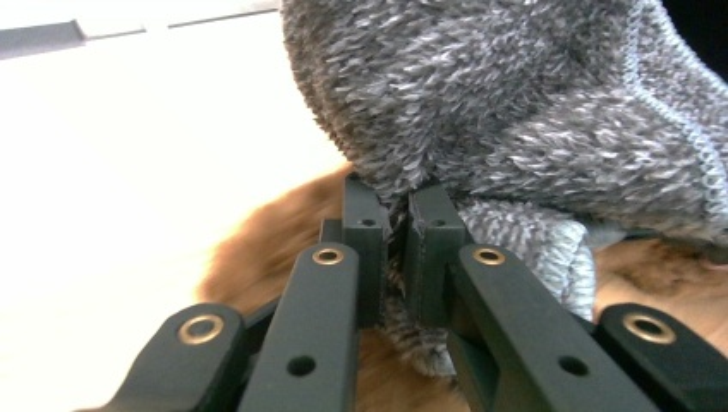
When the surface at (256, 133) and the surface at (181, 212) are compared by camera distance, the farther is the surface at (256, 133).
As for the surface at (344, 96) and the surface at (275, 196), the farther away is the surface at (275, 196).
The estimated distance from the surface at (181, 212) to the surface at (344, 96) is 19.9 centimetres.
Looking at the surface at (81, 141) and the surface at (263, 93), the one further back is the surface at (263, 93).
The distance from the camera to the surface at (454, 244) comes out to 8.5 centimetres.
